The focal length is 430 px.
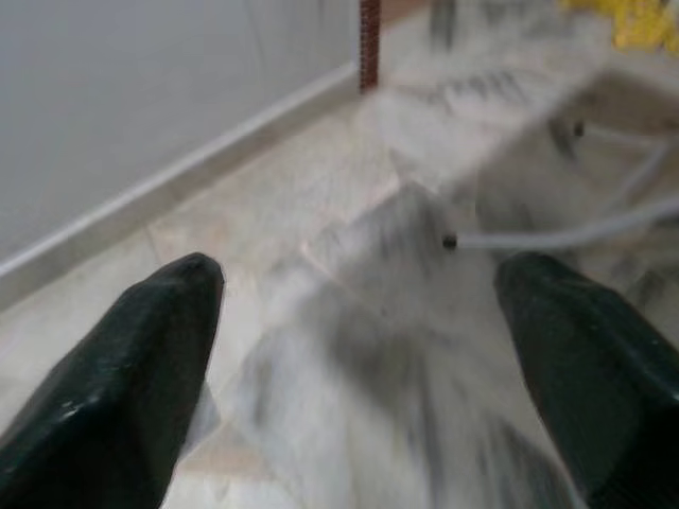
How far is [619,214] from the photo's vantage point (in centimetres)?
92.0

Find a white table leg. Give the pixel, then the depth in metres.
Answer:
(562, 237), 0.767 metres

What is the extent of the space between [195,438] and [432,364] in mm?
431

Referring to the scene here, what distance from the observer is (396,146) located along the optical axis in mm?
1080

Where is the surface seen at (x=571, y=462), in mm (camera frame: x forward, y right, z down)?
(74, 40, 37)

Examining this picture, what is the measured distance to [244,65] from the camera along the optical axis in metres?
0.928

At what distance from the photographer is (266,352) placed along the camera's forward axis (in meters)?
0.803

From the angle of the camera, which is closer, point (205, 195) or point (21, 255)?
point (21, 255)

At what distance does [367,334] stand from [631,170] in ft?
2.403

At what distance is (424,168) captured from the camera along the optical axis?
103.4cm

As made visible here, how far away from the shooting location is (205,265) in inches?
3.72

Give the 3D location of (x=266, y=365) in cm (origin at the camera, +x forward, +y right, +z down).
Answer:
(79.0, -13.2, 21.1)

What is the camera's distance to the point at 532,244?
0.808 metres

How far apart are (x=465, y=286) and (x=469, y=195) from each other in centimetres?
23.4

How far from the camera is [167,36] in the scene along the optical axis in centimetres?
79.8

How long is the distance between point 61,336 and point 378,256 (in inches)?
25.56
